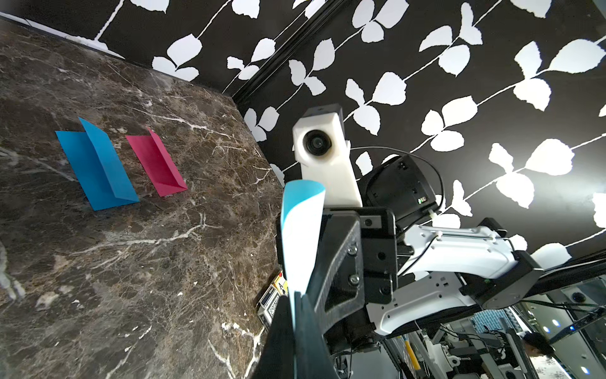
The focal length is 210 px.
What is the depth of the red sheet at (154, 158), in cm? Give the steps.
Real size ~ 11.9 cm
Edges: (141, 136), (175, 193)
Apparent size = sqrt((175 - 141)**2 + (193 - 136)**2) = 66 px
Depth = focal length * real size / apparent size = 210 * 11.9 / 66 = 37.9 cm
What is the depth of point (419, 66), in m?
0.660
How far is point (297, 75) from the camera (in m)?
0.790
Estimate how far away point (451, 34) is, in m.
0.623
